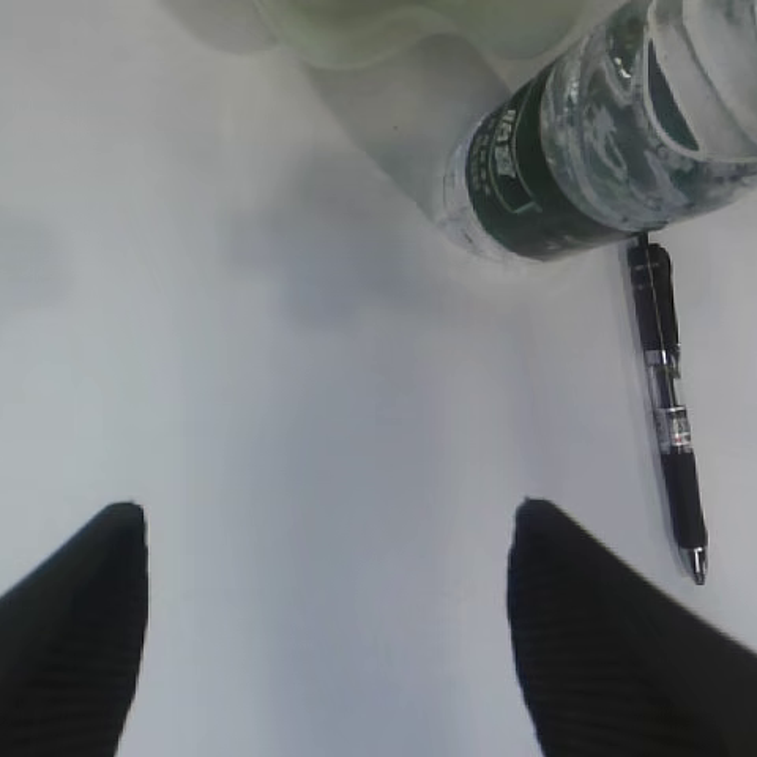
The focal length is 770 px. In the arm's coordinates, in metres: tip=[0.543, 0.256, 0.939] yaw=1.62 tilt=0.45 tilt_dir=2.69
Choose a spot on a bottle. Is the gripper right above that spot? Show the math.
Bottle: pixel (685, 101)
Spot straight below the gripper: (222, 448)
Gap right in the image ≈ 0.085 m
Gap up in the image ≈ 0.087 m
Image right, in the arm's axes = (cos(yaw), sin(yaw)) = (cos(1.62), sin(1.62)) = (-0.049, 0.999)
Image up, in the arm's axes = (-sin(yaw), cos(yaw)) = (-0.999, -0.049)
Move = gap right · image right + gap up · image up = 0.085 · (-0.049, 0.999) + 0.087 · (-0.999, -0.049) = (-0.091, 0.081) m
Goal = tip + move = (0.543, 0.256) + (-0.091, 0.081) = (0.452, 0.337) m
Length of the move = √((-0.091)² + 0.081²) = 0.122 m
Lined up (within 0.02 m)? 0.122 ≥ 0.02, so no
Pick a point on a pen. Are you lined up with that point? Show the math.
Pen: pixel (650, 264)
Spot straight below the gripper: (222, 448)
Gap right in the image ≈ 0.169 m
Gap up in the image ≈ 0.072 m
Image right, in the arm's axes = (cos(yaw), sin(yaw)) = (cos(1.62), sin(1.62)) = (-0.049, 0.999)
Image up, in the arm's axes = (-sin(yaw), cos(yaw)) = (-0.999, -0.049)
Move = gap right · image right + gap up · image up = 0.169 · (-0.049, 0.999) + 0.072 · (-0.999, -0.049) = (-0.080, 0.165) m
Goal = tip + move = (0.543, 0.256) + (-0.080, 0.165) = (0.463, 0.421) m
Length of the move = √((-0.080)² + 0.165²) = 0.183 m
Lined up (within 0.02 m)? 0.183 ≥ 0.02, so no
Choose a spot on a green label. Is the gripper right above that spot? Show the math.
Green label: pixel (521, 204)
Spot straight below the gripper: (222, 448)
Gap right in the image ≈ 0.083 m
Gap up in the image ≈ 0.079 m
Image right, in the arm's axes = (cos(yaw), sin(yaw)) = (cos(1.62), sin(1.62)) = (-0.049, 0.999)
Image up, in the arm's axes = (-sin(yaw), cos(yaw)) = (-0.999, -0.049)
Move = gap right · image right + gap up · image up = 0.083 · (-0.049, 0.999) + 0.079 · (-0.999, -0.049) = (-0.083, 0.079) m
Goal = tip + move = (0.543, 0.256) + (-0.083, 0.079) = (0.460, 0.335) m
Length of the move = √((-0.083)² + 0.079²) = 0.115 m
Lined up (within 0.02 m)? 0.115 ≥ 0.02, so no
